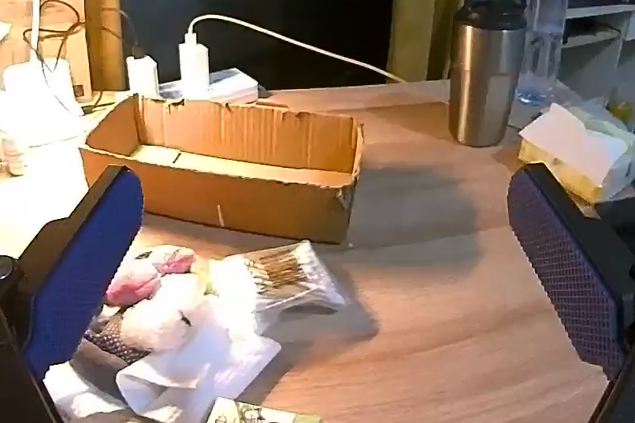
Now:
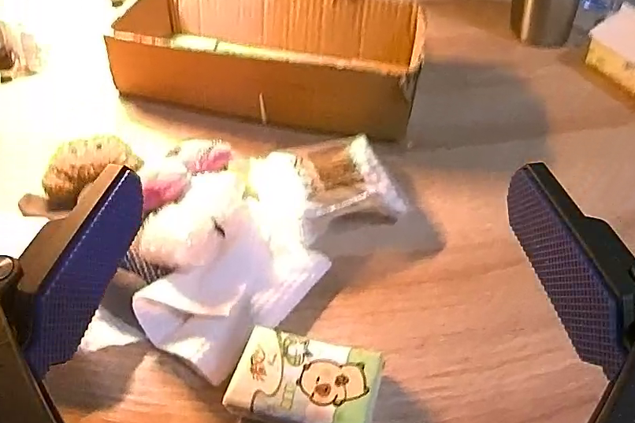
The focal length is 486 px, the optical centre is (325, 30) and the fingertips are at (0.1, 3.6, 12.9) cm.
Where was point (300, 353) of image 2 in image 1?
[254, 417]
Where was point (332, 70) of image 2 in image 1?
[279, 184]
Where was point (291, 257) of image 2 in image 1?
[246, 343]
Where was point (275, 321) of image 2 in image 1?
[234, 394]
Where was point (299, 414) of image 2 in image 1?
out of view
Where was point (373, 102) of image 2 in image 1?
[316, 210]
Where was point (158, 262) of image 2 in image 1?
[136, 347]
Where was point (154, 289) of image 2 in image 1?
[133, 368]
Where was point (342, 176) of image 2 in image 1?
[288, 275]
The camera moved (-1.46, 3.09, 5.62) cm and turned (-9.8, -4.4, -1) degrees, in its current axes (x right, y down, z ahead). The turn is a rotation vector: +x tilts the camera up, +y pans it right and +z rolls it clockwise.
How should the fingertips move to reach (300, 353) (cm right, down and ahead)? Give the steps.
Same point in image 1: (254, 417)
Lens distortion: too large to triangulate
Depth by eye ≈ 18.7 cm
Right of the camera ≈ -1.2 cm
Down from the camera ≈ 14.8 cm
From the fingertips = (right, down, depth) - fingertips = (-1.2, 14.8, 18.7) - (0.1, 3.6, 12.9) = (-1.3, 11.2, 5.8) cm
Between the fingers? no
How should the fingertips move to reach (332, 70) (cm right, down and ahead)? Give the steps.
Same point in image 1: (279, 184)
Lens distortion: too large to triangulate
Depth by eye ≈ 33.4 cm
Right of the camera = (x - centre x) * depth / focal length = (332 - 325) * 33.4 / 486 = 0.5 cm
Down from the camera = (y - centre y) * depth / focal length = (70 - 30) * 33.4 / 486 = 2.7 cm
From the fingertips = (right, down, depth) - fingertips = (0.5, 2.7, 33.4) - (0.1, 3.6, 12.9) = (0.4, -0.9, 20.5) cm
Between the fingers? no
